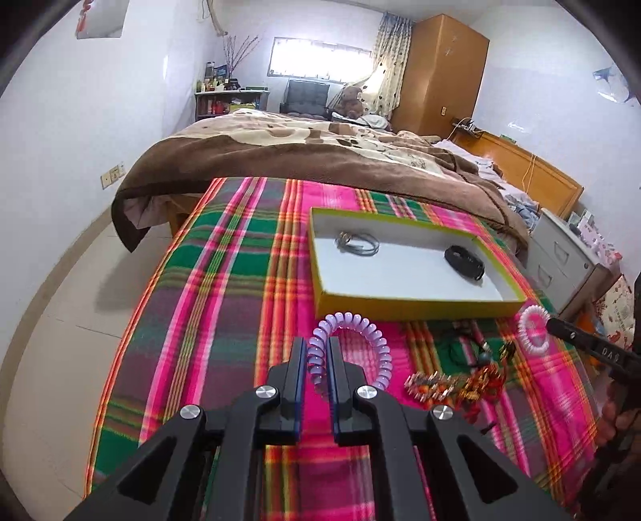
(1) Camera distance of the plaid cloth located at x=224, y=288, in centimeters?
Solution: 21.7
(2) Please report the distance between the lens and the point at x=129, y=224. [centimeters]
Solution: 70.0
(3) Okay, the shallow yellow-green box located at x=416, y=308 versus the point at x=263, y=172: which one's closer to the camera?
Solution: shallow yellow-green box located at x=416, y=308
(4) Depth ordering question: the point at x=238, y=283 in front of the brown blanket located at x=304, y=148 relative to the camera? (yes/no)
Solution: Yes
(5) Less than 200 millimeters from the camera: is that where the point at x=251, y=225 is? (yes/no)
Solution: No
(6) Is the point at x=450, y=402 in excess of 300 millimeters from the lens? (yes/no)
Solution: No
